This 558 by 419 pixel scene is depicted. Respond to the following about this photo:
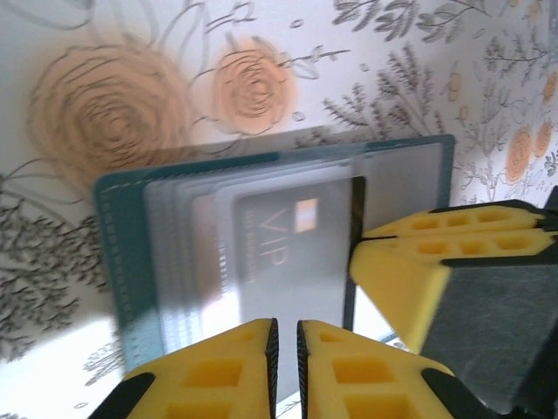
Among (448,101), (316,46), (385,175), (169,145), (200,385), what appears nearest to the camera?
(200,385)

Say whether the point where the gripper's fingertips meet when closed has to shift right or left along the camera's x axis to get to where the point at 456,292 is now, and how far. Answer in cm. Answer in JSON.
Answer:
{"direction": "right", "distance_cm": 5.1}

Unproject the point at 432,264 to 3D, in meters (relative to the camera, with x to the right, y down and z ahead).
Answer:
(0.047, 0.017, 0.104)

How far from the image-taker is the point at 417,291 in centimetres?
10.8

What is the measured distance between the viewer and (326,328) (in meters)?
0.082

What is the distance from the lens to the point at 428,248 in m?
0.120

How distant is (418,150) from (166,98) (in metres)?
0.117

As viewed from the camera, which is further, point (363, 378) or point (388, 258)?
point (388, 258)

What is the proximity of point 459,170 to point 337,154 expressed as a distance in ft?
0.351

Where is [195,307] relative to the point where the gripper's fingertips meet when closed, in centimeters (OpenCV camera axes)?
(-2.9, -0.4, 1.3)

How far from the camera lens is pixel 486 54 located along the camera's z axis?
0.184 m

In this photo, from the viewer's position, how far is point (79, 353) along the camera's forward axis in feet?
0.318

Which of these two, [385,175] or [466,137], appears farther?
[466,137]

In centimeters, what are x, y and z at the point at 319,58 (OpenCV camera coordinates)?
(1.3, -5.4, 12.1)

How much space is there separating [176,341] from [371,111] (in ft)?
0.377

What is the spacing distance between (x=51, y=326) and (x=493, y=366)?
0.133 m

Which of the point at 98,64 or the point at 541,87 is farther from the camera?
the point at 541,87

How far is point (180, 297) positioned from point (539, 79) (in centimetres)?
26.8

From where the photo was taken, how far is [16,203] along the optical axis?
0.263 ft

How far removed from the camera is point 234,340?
0.252 feet

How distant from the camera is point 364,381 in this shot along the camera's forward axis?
70mm

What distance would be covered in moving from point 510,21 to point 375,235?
15.6 centimetres

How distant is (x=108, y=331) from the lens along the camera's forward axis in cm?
10.0

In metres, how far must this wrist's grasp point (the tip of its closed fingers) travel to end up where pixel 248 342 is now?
0.021

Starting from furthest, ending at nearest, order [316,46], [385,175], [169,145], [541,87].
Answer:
[541,87], [385,175], [316,46], [169,145]

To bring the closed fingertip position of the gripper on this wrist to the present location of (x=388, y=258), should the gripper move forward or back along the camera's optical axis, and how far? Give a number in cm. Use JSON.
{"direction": "forward", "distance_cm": 2.5}

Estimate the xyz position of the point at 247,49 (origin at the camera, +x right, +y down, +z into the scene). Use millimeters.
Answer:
(-11, -50, 104)
